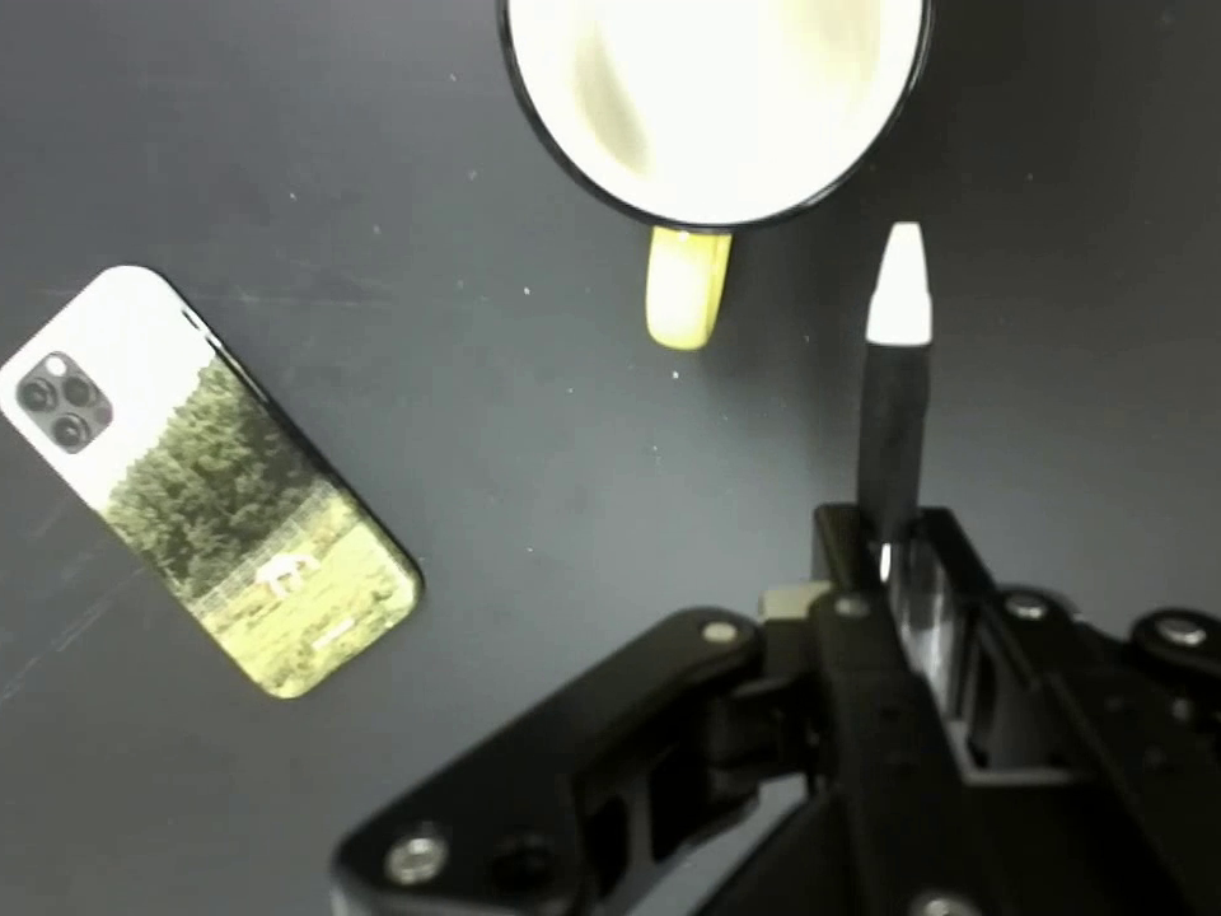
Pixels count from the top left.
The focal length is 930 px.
Could you work out the distance between the phone at pixel (209, 491) and the cup at pixel (717, 113)?
(A) 40.1cm
(B) 11.7cm
(C) 21.7cm
C
Is the phone or is the pen the farther one from the camera?
(A) the pen
(B) the phone
B
Figure out the length of the phone.
(A) 50.4cm
(B) 91.4cm
(C) 15.3cm
(D) 27.8cm
C
